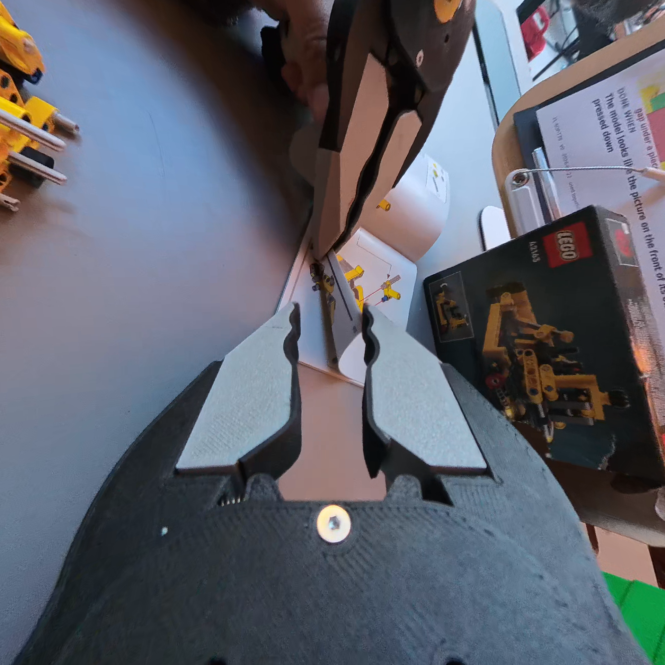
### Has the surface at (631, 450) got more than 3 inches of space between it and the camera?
Yes.

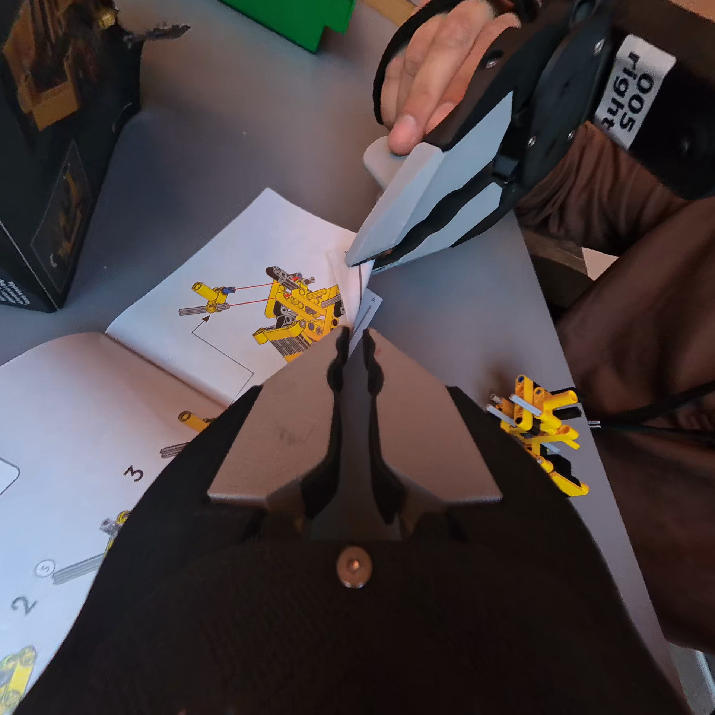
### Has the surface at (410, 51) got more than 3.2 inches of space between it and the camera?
Yes.

